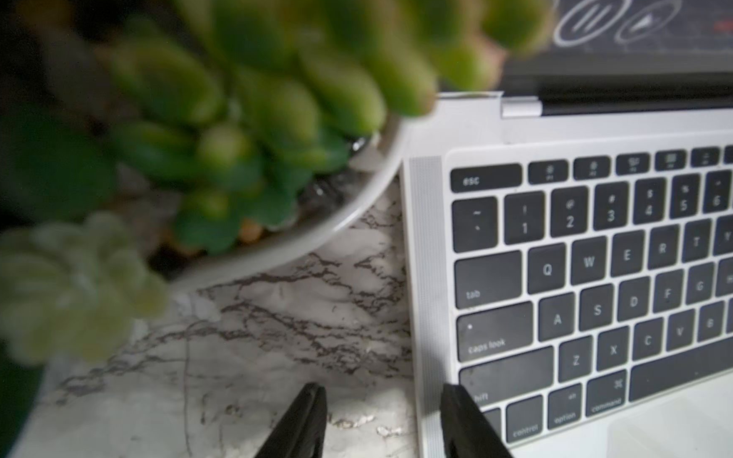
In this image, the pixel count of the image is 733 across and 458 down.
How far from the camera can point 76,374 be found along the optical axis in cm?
8.6

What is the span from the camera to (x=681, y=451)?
130 millimetres

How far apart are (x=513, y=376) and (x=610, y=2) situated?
109 mm

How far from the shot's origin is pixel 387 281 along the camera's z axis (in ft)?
0.318

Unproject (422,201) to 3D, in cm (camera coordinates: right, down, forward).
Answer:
(1.9, -0.8, 9.1)

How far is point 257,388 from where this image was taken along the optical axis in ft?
0.311

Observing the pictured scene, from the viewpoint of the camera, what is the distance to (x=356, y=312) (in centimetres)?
9.6

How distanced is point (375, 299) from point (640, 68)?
0.105 meters

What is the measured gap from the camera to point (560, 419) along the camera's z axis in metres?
0.111

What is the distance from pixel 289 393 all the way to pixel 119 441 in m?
0.051

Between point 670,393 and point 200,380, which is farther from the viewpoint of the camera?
point 670,393

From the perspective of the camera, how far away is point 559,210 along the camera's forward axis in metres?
0.100

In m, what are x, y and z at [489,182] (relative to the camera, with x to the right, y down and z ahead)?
(0.042, -0.015, 0.094)

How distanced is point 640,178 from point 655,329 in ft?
0.211

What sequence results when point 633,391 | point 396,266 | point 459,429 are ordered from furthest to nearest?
point 633,391, point 396,266, point 459,429

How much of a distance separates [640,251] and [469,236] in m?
0.079

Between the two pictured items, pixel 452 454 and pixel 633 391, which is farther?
pixel 633 391

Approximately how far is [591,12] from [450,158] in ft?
0.145

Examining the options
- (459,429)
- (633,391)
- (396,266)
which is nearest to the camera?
(459,429)

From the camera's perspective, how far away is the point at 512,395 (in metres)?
0.105

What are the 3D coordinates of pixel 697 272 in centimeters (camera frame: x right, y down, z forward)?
(14.9, 1.8, 11.8)

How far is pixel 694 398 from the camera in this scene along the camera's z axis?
0.419ft

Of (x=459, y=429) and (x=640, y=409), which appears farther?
(x=640, y=409)
